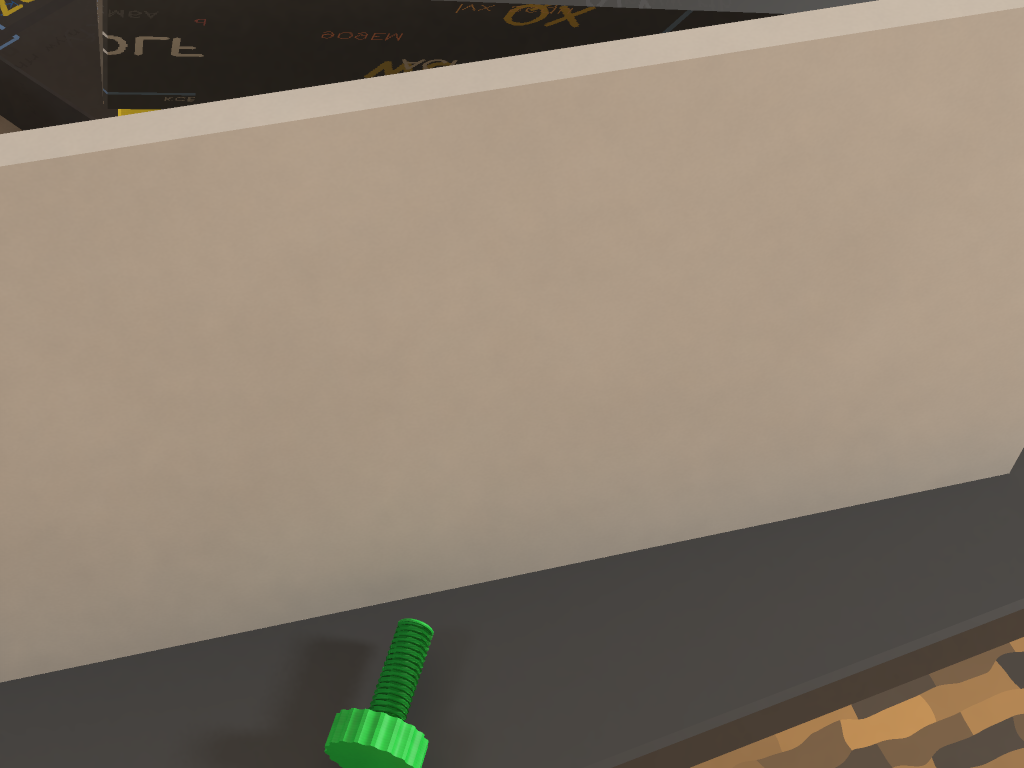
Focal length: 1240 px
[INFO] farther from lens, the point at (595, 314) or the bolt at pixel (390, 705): bolt at pixel (390, 705)
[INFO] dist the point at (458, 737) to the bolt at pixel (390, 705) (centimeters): 2
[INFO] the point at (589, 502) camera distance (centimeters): 32
